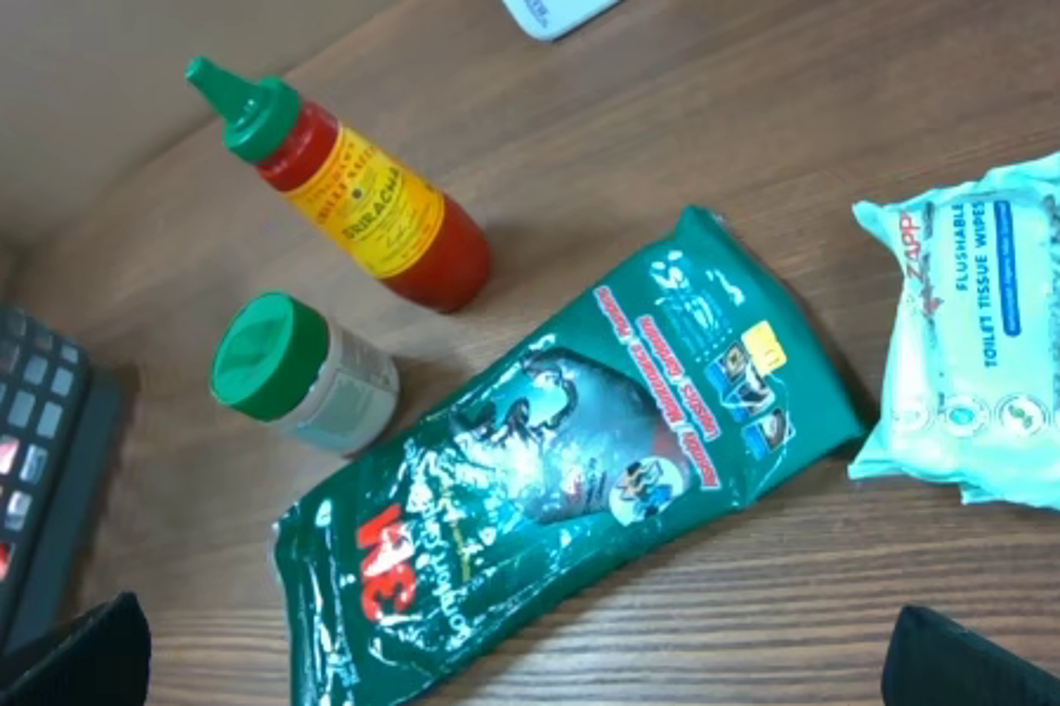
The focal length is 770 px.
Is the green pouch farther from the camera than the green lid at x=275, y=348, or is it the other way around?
The green lid
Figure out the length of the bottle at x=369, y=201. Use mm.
177 millimetres
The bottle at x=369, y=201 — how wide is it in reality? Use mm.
46 millimetres
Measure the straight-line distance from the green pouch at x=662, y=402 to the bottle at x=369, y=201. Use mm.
172 millimetres
